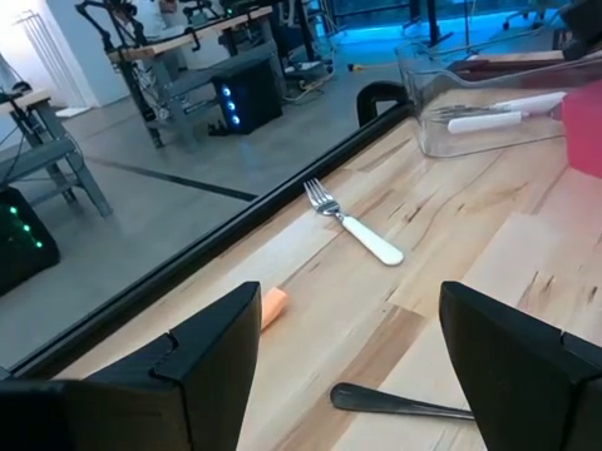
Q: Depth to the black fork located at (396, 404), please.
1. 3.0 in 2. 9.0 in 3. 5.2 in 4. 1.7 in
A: 2
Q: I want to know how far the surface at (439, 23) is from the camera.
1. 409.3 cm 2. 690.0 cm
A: 1
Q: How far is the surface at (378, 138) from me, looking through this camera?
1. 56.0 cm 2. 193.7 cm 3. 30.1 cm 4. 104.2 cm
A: 1
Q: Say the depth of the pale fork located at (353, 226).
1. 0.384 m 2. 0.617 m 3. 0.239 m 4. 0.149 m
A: 1
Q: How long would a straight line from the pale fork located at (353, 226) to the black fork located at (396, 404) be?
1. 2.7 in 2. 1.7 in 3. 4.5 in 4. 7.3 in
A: 4
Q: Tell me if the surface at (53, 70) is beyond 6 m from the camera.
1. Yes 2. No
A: 2
